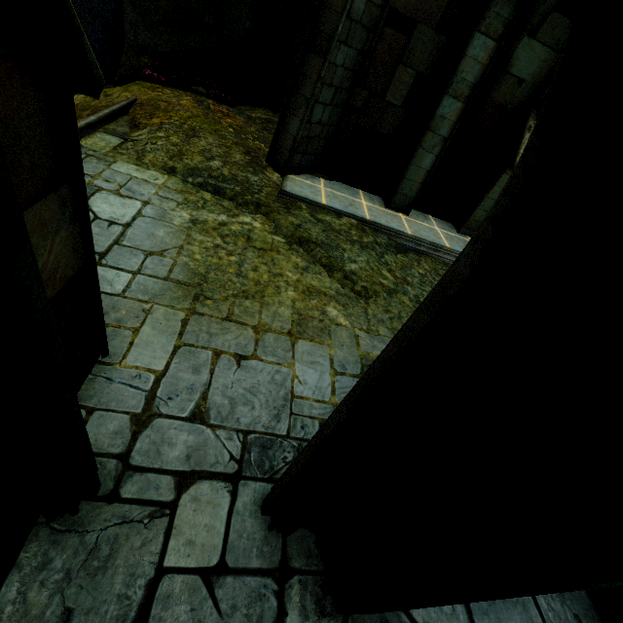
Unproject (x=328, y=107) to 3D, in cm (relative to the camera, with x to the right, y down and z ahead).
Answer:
(38, -451, 689)

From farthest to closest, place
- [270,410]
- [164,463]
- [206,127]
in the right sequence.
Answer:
1. [206,127]
2. [270,410]
3. [164,463]

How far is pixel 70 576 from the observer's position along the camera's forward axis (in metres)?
2.08

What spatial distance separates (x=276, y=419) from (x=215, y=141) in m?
6.79

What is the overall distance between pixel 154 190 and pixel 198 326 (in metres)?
3.25

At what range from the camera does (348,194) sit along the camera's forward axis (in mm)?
7973

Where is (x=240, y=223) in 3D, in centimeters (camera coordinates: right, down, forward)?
(-132, -164, 581)

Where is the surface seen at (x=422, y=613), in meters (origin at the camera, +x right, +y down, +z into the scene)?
(0.93, 2.53, 2.61)

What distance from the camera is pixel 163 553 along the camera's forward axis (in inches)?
91.3

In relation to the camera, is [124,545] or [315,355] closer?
[124,545]

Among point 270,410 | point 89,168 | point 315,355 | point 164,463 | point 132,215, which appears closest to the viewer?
point 164,463

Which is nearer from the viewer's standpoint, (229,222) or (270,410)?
(270,410)

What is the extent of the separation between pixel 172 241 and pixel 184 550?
13.0 feet

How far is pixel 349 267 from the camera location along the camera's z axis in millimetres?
5840

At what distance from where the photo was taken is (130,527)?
7.72 ft

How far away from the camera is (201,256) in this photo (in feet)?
15.7

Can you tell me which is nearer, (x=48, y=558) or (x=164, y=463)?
(x=48, y=558)

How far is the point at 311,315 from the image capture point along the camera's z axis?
4.70 m

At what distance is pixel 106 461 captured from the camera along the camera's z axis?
2.58 m

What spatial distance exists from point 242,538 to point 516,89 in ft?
32.1

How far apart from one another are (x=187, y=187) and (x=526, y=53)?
25.2 ft

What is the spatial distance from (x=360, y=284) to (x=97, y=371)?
13.4ft

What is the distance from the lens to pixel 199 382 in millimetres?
3354
